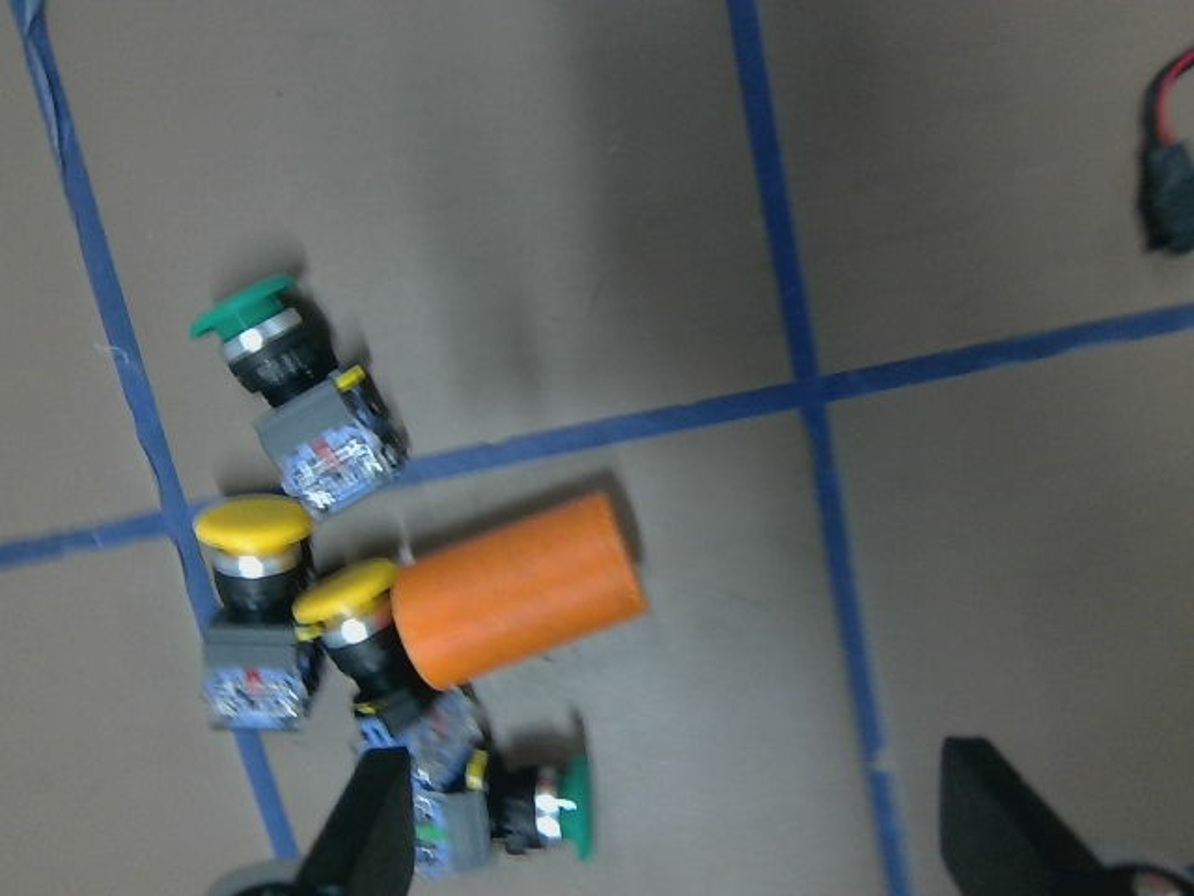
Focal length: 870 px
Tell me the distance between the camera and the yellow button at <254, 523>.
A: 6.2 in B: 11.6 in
B
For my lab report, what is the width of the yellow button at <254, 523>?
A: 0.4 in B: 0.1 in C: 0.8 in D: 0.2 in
C
